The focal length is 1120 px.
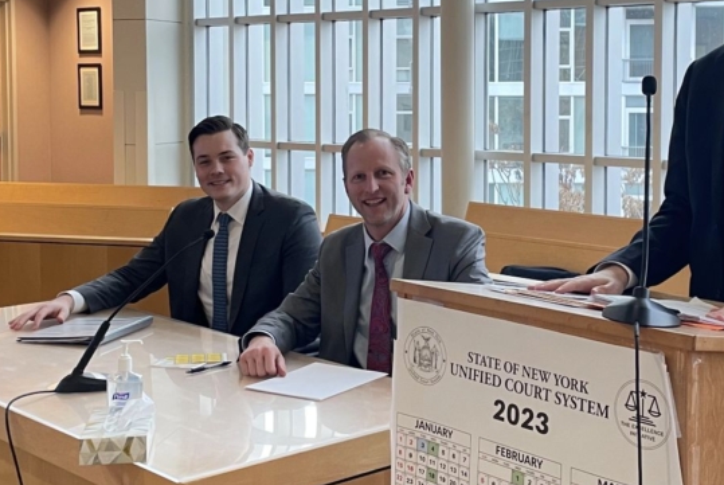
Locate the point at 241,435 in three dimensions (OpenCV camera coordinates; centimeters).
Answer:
(-24, 38, 223)

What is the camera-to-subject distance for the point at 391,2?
858 centimetres

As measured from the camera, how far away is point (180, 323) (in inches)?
137

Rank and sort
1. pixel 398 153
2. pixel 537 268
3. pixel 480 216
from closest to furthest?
pixel 398 153, pixel 537 268, pixel 480 216

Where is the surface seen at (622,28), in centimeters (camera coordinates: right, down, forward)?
(169, -139, 713)

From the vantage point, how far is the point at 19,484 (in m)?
2.62

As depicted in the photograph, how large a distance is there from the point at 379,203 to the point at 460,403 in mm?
1602

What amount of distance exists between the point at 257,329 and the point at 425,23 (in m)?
5.74

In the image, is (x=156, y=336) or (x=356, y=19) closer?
(x=156, y=336)

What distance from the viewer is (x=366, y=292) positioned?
3103mm

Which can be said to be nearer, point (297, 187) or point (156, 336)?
point (156, 336)

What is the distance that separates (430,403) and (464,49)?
649 centimetres

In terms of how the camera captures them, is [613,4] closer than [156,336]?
No

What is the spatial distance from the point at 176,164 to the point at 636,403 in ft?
30.4

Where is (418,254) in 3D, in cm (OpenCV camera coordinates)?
(15, 3, 304)

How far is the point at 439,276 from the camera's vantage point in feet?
9.85

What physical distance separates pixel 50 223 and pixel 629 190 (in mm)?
3700

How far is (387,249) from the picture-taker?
3080 mm

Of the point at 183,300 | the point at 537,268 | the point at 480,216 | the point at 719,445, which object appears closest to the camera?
the point at 719,445

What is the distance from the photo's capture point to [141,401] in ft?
7.81

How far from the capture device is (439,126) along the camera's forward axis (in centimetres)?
832

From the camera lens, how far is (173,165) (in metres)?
10.2

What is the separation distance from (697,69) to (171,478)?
3.86 feet
